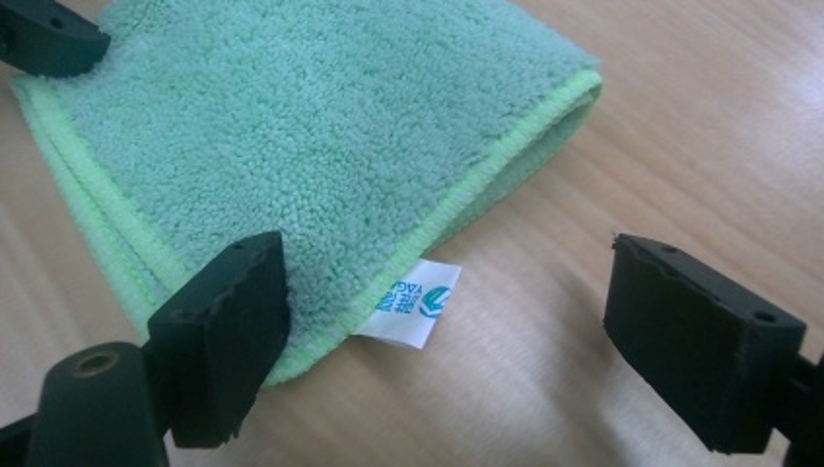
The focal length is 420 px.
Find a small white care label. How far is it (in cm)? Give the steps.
Location: (399, 325)
Opposite edges: (389, 290), (437, 316)
Size in pixels = sqrt((437 - 389)**2 + (316 - 290)**2) = 55 px
Physical size ~ 1.2 cm
Distance from the camera = focal length * physical size / size in pixels = 420 * 1.2 / 55 = 9.2 cm
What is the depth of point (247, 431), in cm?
9.5
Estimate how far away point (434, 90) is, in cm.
9.5
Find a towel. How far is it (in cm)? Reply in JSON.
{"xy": [335, 121], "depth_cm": 9.9}
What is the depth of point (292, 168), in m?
0.10
